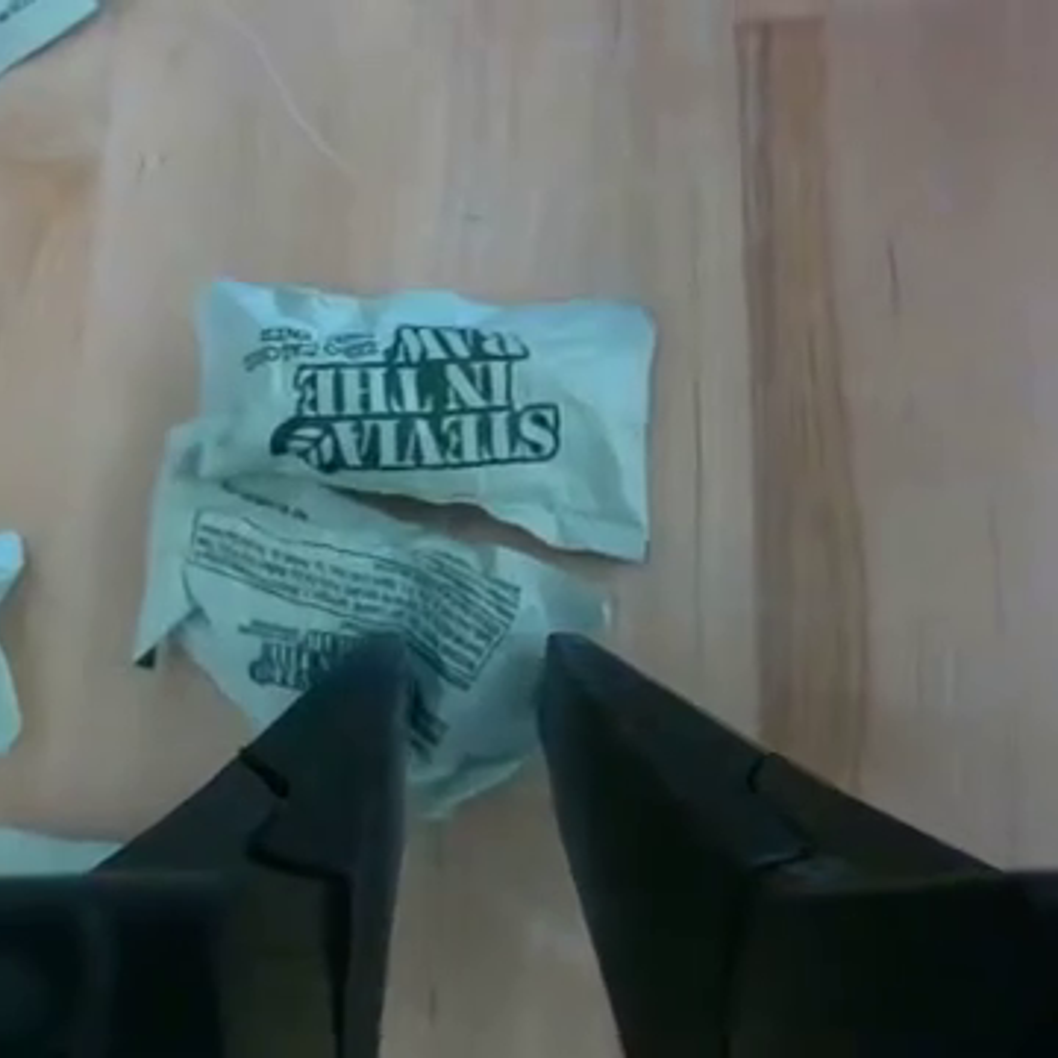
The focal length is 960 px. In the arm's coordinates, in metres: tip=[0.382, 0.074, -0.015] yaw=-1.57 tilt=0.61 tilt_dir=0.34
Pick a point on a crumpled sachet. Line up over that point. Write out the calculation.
Crumpled sachet: at (357, 601)
Spot straight below the gripper: (496, 688)
Offset right in the picture ≈ -0.014 m
Offset up in the picture ≈ 0.009 m
Picture right, in the arm's axes = (cos(yaw), sin(yaw)) = (cos(-1.57), sin(-1.57)) = (0.001, -1.000)
Picture up, in the arm's axes = (-sin(yaw), cos(yaw)) = (1.000, 0.001)
Move = offset right × picture right + offset up × picture up = -0.014 × (0.001, -1.000) + 0.009 × (1.000, 0.001) = (0.009, 0.014) m
Target = tip + move = (0.382, 0.074) + (0.009, 0.014) = (0.391, 0.088) m
Length of the move = √(0.009² + 0.014²) = 0.017 m
Lined up already (within 0.02 m)? 0.017 < 0.02, so yes
